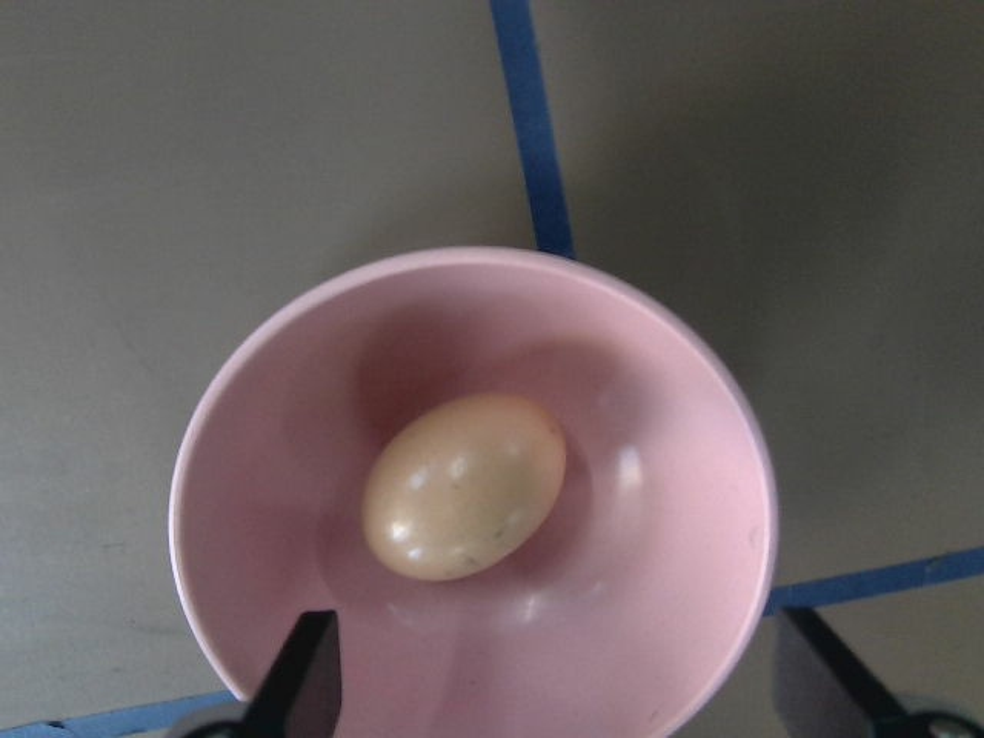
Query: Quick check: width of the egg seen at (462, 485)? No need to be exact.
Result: The egg seen at (462, 485): about 57 mm.
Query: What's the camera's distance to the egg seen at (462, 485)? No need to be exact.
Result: Close to 178 mm.
